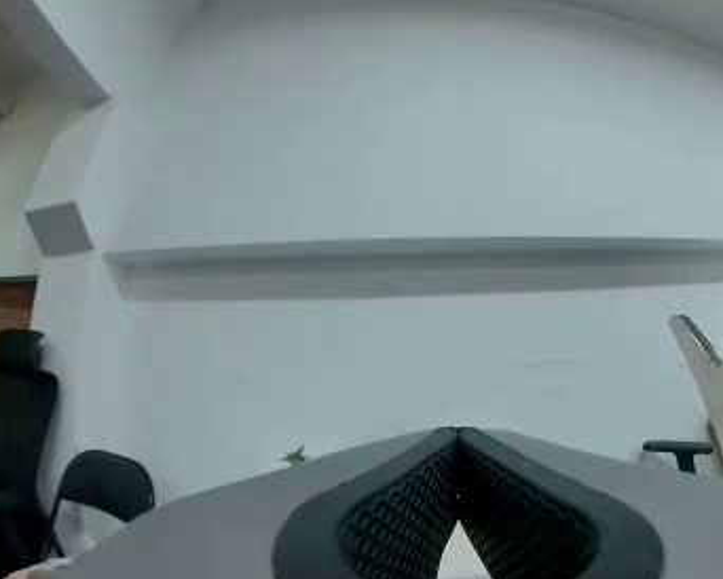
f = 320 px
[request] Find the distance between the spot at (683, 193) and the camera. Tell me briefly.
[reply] 0.864 meters or so.
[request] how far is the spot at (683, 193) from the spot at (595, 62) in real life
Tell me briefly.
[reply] 0.856 meters
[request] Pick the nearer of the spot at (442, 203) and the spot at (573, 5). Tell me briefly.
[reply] The spot at (442, 203) is the nearer one.
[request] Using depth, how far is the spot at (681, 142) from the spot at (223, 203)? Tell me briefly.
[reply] They're about 2.051 meters apart.
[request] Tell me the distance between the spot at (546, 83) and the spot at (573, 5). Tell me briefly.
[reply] It comes to 0.942 meters.
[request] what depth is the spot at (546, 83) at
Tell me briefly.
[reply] About 1.104 meters from the camera.
